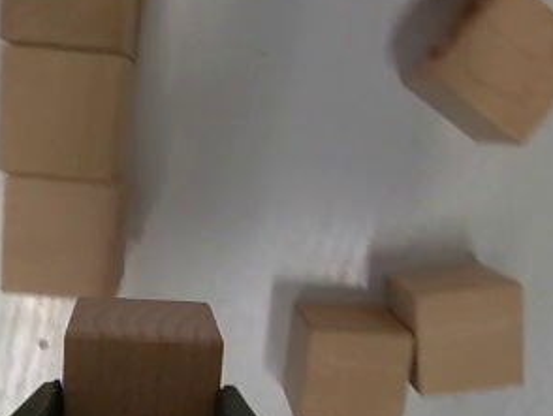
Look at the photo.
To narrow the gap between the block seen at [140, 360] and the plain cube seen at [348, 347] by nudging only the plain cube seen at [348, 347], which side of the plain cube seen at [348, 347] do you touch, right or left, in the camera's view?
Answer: right
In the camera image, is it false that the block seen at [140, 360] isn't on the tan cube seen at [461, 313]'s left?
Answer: yes
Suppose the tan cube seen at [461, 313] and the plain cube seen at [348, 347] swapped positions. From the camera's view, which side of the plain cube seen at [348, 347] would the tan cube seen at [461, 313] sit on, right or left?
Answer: left
